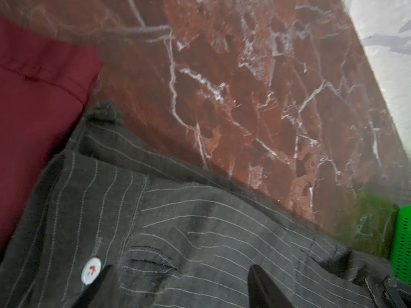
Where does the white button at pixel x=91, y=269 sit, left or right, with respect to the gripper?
left
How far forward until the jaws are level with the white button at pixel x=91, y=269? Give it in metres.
0.016 metres
